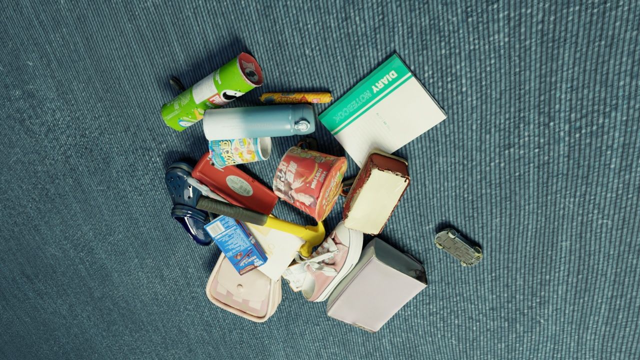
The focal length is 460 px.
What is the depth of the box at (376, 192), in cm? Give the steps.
Opposite edges: (394, 155), (353, 230)
Actual span across the view: about 17.0 cm
Apparent span = sqrt((394 - 353)^2 + (230 - 155)^2) = 85 px
Depth = focal length * actual span / apparent span = 460 * 17.0 / 85 = 92.0 cm
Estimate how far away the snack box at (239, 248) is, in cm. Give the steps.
Opposite edges: (217, 217), (256, 268)
Actual span across the view: about 15.7 cm
Apparent span = sqrt((256 - 217)^2 + (268 - 217)^2) = 64 px
Depth = focal length * actual span / apparent span = 460 * 15.7 / 64 = 112.8 cm
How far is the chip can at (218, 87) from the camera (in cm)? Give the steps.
Opposite edges: (166, 124), (258, 64)
Actual span across the view: about 22.7 cm
Apparent span = sqrt((258 - 166)^2 + (124 - 64)^2) = 110 px
Depth = focal length * actual span / apparent span = 460 * 22.7 / 110 = 94.9 cm
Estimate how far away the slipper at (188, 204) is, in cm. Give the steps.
Opposite edges: (174, 162), (201, 245)
Actual span across the view: about 21.9 cm
Apparent span = sqrt((201 - 174)^2 + (245 - 162)^2) = 87 px
Depth = focal length * actual span / apparent span = 460 * 21.9 / 87 = 115.8 cm
